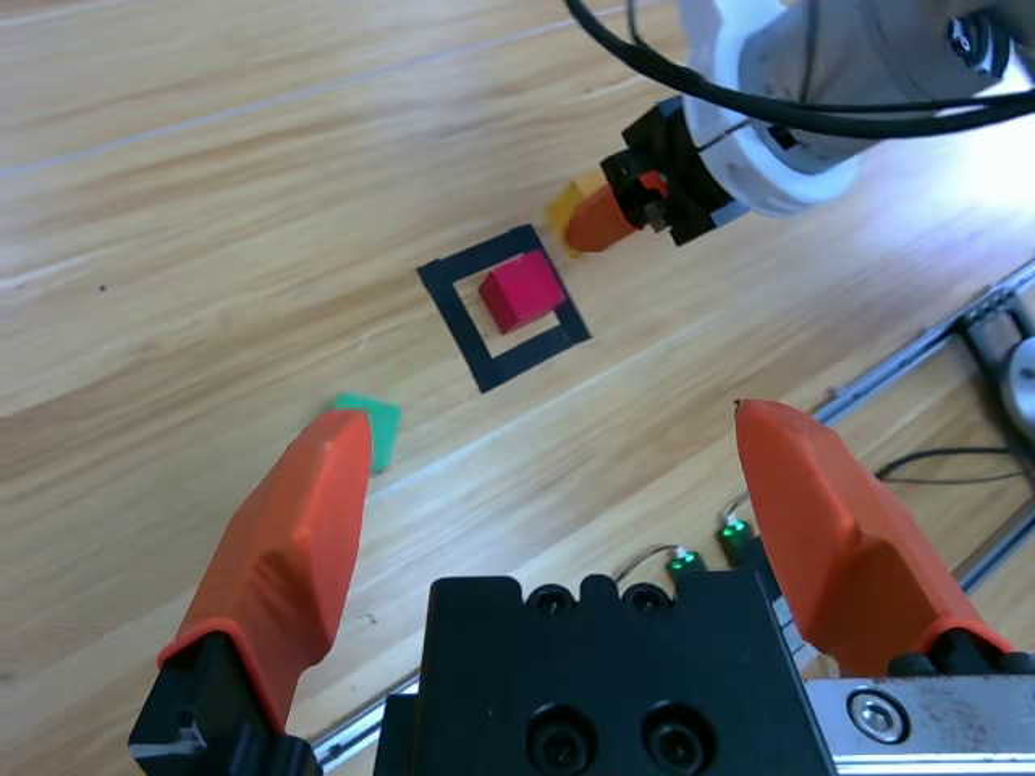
Operator: The red cube at 523,291: how wide? Tell me briefly.
Robot: 0.052 m, roughly.
Operator: Estimate the distance that separates the red cube at 523,291 and the teal-green cube at 385,416. Answer in a sentence.
Robot: They're about 0.129 m apart.
